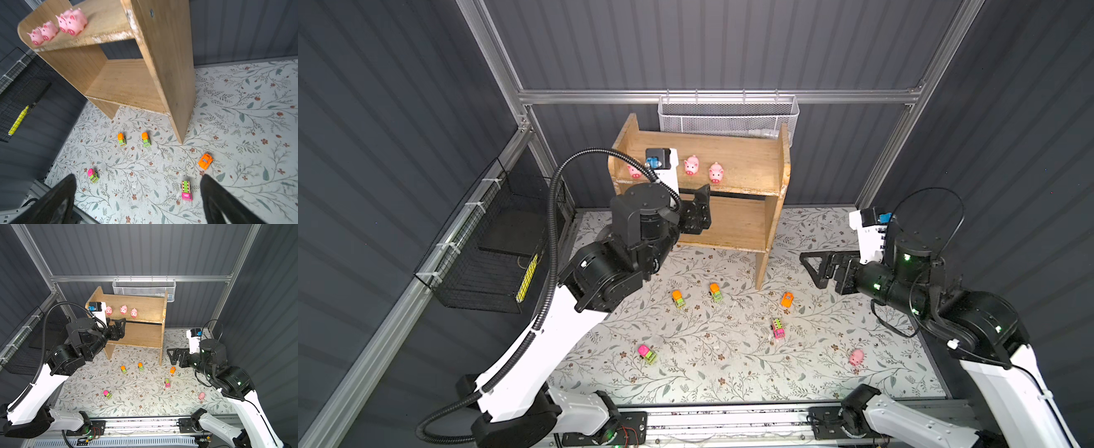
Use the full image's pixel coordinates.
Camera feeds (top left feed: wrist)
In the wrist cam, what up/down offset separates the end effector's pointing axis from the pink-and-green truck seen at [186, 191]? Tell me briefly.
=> Looks like 287mm down.
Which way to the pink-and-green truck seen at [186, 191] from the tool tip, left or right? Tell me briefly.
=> The pink-and-green truck seen at [186, 191]? right.
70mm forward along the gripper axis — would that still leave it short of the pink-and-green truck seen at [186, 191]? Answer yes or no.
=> Yes
